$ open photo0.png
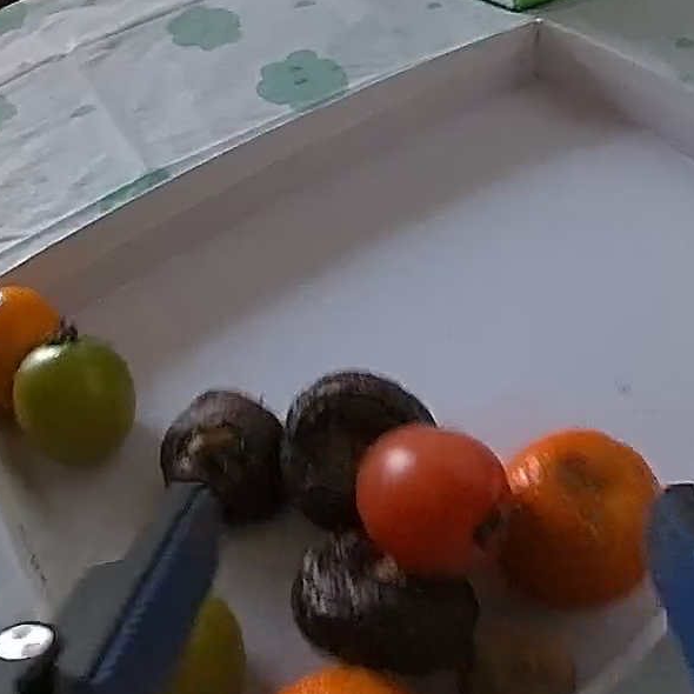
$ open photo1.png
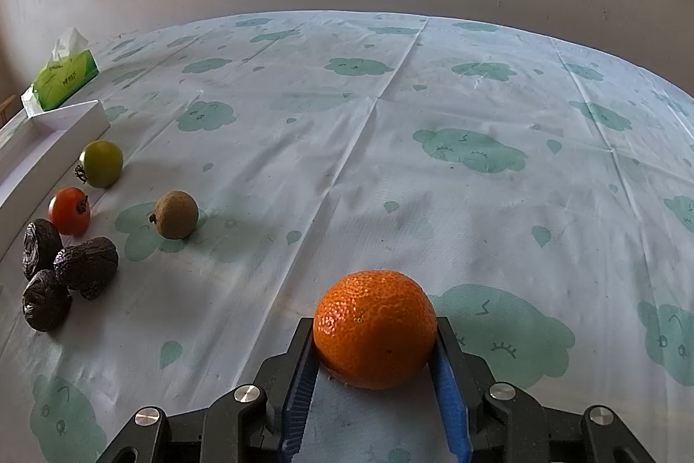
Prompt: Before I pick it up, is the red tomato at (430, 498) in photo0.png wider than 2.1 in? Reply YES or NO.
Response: NO

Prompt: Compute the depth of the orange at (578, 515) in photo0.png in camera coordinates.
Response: Approximately 5.8 in.

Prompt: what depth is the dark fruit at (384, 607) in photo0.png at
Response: Maybe 5.3 in.

